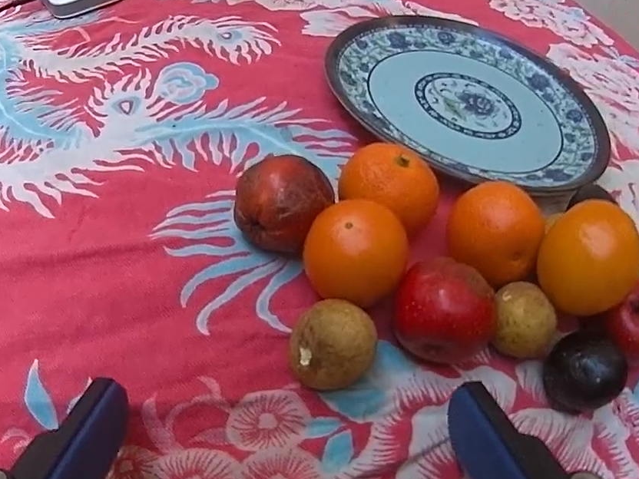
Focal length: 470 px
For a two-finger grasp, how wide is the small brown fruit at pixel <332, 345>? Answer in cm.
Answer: 2.3
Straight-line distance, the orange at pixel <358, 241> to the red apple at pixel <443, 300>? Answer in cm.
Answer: 2.8
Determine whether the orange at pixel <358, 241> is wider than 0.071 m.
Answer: Nope
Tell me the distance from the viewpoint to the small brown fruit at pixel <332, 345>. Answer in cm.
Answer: 11.8
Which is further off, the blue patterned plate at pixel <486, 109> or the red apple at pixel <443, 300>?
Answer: blue patterned plate
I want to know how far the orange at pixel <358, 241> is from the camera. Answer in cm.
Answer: 12.5
